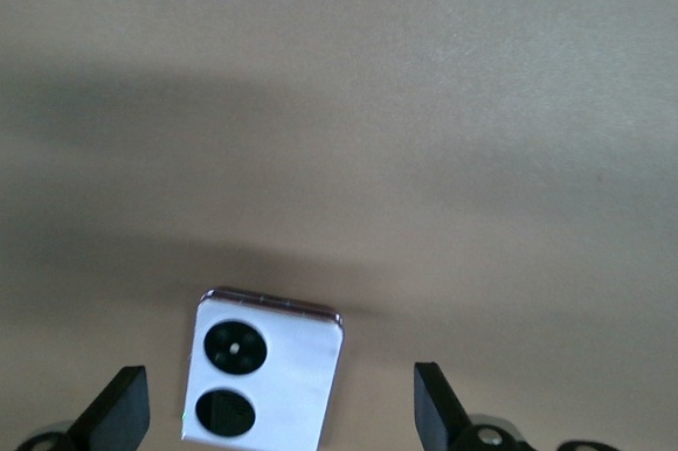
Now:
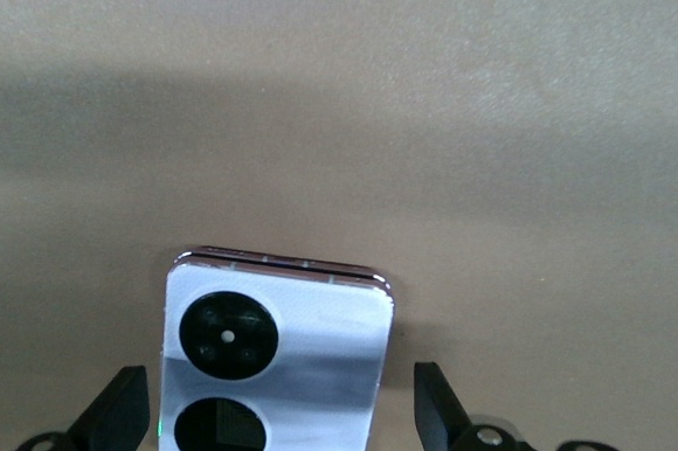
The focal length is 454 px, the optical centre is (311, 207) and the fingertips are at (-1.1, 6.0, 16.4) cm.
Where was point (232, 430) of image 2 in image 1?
[234, 409]
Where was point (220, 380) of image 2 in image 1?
[228, 375]
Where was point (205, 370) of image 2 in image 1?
[218, 369]
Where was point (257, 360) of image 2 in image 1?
[252, 364]
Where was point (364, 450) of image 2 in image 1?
[320, 427]
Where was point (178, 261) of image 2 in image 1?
[204, 297]
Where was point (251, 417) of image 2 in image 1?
[247, 401]
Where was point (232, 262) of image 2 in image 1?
[240, 300]
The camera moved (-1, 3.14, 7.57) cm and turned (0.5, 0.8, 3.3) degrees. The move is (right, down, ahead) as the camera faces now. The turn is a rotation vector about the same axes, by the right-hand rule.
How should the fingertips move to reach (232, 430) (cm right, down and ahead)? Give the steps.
Match in image 1: (234, 409)
Lens distortion: small
Without the rotation = (234, 409) rotated by (-0.5, -0.8, -3.3) degrees = (239, 419)
Parallax in y = 419 - 430 = -11 px
Pixels from centre = 419 - 207 = 212 px
Depth = (focal length * move down - pixels from centre * move ahead) / parallax = (454 * 3.14 - 212 * 7.57) / (-11) = (1425.56 - 1604.84) / (-11) = -179.28 / (-11) = 16.3 cm
Right of the camera = (x - centre x) * depth / focal length = (232 - 311) * 16.3 / 454 = -2.8 cm
Down from the camera = (y - centre y) * depth / focal length = (430 - 207) * 16.3 / 454 = 8.0 cm
From the fingertips = (right, down, depth) - fingertips = (-2.8, 8.0, 16.3) - (-1.1, 6.0, 16.4) = (-1.7, 2.0, -0.1) cm
Between the fingers? maybe
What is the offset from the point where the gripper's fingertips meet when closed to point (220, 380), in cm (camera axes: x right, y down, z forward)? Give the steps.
Match in image 1: (228, 375)
Lens distortion: small, but the point shifts too little to triangulate reliably
Depth ≈ 14.7 cm
Right of the camera = (x - centre x) * depth / focal length = (220 - 311) * 14.7 / 454 = -2.9 cm
Down from the camera = (y - centre y) * depth / focal length = (380 - 207) * 14.7 / 454 = 5.6 cm
From the fingertips = (right, down, depth) - fingertips = (-2.9, 5.6, 14.7) - (-1.1, 6.0, 16.4) = (-1.8, -0.4, -1.7) cm
Between the fingers? yes
